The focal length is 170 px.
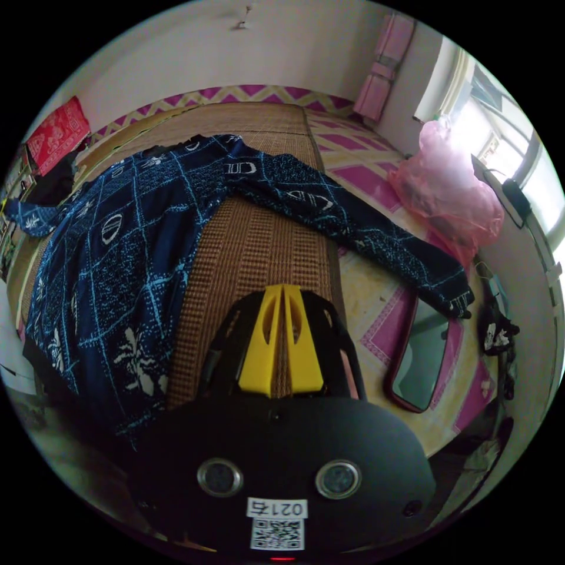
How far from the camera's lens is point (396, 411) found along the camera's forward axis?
0.564 feet

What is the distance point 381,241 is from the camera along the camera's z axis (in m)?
0.28
